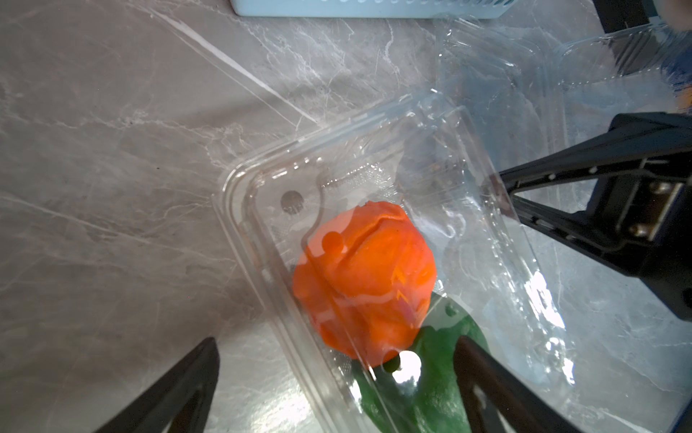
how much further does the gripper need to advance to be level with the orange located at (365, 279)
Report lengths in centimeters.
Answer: 2.2
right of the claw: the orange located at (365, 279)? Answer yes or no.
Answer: yes
